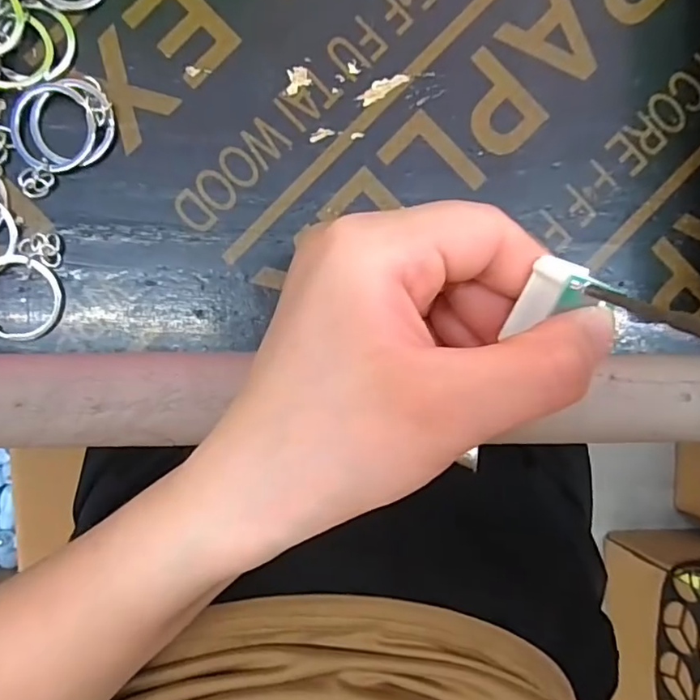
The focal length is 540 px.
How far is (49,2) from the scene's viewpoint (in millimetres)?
184

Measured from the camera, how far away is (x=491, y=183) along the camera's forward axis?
21.2 cm

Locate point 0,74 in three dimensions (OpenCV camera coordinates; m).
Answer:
(-0.123, -0.096, 0.181)

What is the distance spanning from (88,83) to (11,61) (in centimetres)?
2.8

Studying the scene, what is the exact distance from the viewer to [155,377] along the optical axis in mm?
182

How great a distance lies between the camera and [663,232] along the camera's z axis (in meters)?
0.222

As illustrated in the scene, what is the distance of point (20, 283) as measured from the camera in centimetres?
18.2

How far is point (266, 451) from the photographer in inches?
5.27

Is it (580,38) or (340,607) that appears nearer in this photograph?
(580,38)

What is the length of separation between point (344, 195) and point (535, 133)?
76 mm

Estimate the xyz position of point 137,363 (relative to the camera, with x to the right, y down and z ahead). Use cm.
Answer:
(-7.7, 0.5, 18.6)

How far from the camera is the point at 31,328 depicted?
184 millimetres

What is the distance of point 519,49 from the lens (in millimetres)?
212

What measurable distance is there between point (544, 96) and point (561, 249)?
57mm

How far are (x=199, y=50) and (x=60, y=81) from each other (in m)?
0.050

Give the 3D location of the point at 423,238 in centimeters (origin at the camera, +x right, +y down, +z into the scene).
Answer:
(1.7, -2.7, 13.8)

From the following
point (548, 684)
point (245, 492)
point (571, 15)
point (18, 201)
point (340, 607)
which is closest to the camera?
point (245, 492)

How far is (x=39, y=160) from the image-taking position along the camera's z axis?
0.600ft

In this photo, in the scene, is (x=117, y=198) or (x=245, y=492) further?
(x=117, y=198)

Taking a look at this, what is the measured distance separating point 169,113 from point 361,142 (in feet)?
0.232

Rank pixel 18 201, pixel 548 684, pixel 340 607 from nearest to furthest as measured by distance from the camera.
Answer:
pixel 18 201 < pixel 340 607 < pixel 548 684

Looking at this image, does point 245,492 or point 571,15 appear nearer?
point 245,492

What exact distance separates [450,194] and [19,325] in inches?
6.50
